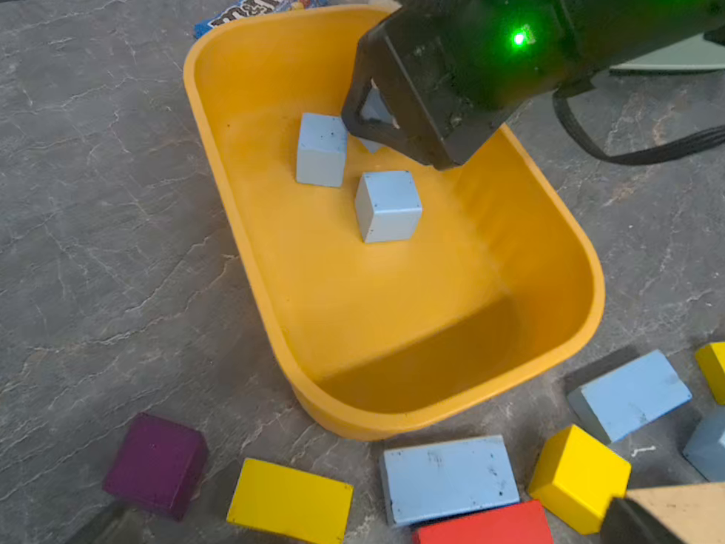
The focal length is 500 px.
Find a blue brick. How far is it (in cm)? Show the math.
Location: (447, 475)
Edge pixels: (385, 490), (511, 466)
Span in the image = sqrt((511 - 385)^2 + (490 - 466)^2) = 128 px
Actual span: about 6.1 cm
Depth = focal length * actual span / span in the image = 500 * 6.1 / 128 = 23.8 cm
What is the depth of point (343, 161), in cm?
30.6
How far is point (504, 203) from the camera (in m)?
0.295
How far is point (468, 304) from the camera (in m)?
0.293
